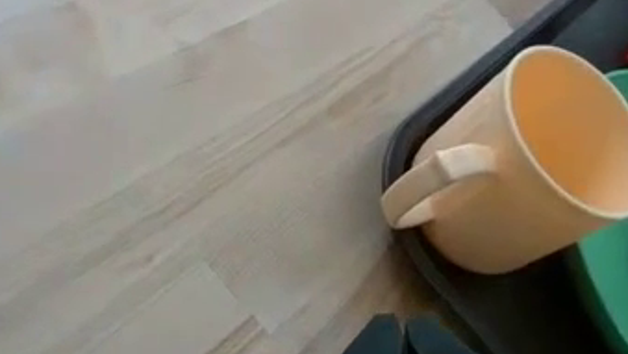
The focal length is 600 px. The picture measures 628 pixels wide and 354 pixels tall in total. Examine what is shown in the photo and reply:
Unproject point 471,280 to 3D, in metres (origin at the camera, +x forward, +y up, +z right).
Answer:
(0.311, -0.055, 0.084)

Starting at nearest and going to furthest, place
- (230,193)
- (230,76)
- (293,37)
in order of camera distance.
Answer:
(230,193), (230,76), (293,37)

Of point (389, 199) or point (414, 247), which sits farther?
point (414, 247)

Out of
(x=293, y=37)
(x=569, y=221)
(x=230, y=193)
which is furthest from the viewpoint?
(x=293, y=37)

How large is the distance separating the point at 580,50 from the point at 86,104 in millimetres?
360

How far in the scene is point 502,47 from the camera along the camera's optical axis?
390mm

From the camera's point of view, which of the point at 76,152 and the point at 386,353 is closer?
the point at 386,353

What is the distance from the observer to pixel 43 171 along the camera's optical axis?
25.1 cm

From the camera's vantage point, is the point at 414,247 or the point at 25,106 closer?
the point at 25,106

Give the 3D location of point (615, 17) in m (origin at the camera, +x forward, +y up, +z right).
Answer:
(0.504, 0.134, 0.255)

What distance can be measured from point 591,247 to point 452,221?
125 millimetres

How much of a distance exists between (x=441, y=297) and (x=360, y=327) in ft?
0.15

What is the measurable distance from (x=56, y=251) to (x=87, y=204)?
0.02m

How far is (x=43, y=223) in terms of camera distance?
0.24 m

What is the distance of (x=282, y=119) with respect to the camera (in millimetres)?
312

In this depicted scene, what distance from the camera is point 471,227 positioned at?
0.28m

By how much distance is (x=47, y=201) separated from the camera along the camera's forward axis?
245mm

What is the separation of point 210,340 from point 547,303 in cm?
19.2

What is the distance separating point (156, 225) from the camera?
25.8 centimetres

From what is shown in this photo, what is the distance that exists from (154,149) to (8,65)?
0.222 ft

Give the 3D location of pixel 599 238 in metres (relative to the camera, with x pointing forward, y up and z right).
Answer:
(0.359, -0.038, 0.177)

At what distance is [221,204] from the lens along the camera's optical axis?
10.85 inches

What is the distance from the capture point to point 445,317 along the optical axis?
0.30 metres
